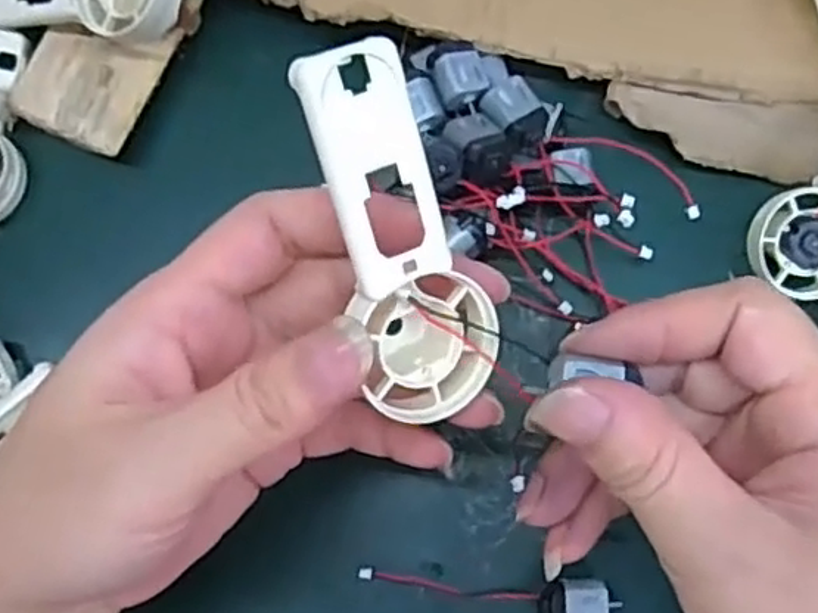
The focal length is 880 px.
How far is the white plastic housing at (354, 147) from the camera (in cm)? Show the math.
Endpoints: (356, 42), (445, 422)
Physical size ≈ 9.6 cm
Size in pixels = √((445 − 356)² + (422 − 42)²) = 390 px
Depth = focal length × physical size / size in pixels = 880 × 9.6 / 390 = 21.7 cm
